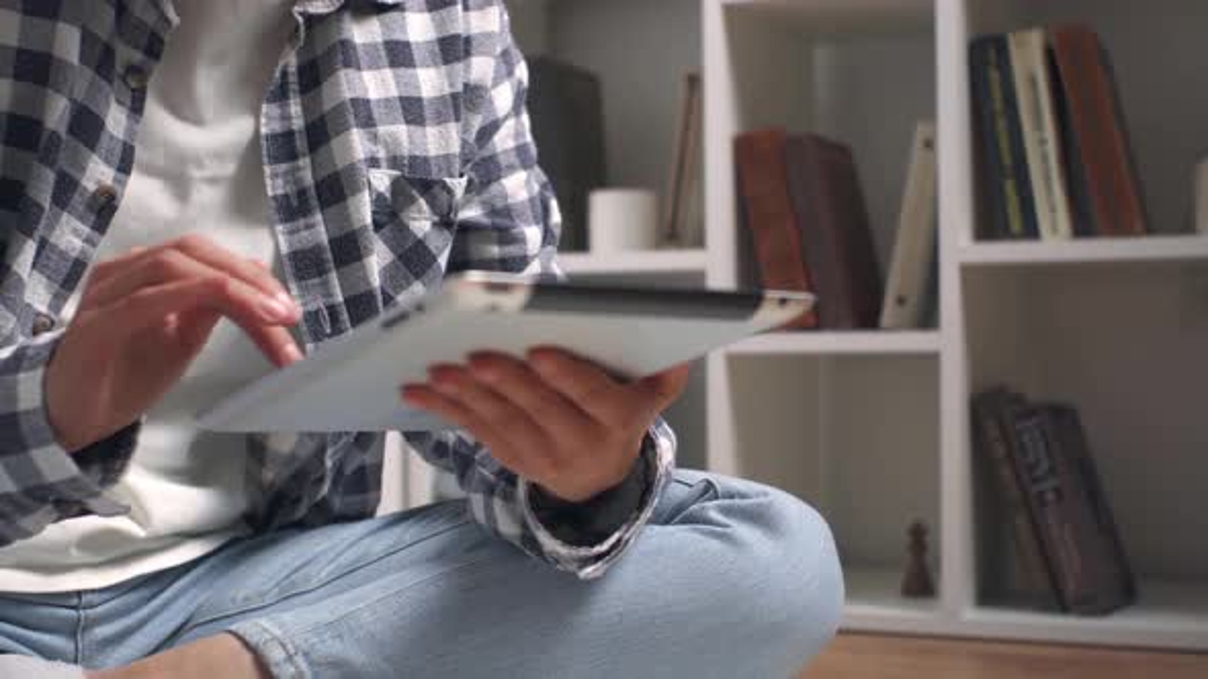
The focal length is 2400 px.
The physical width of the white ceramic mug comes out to 0.2 feet.
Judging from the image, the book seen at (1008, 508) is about 0.6 feet long.
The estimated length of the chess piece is 0.2 feet.
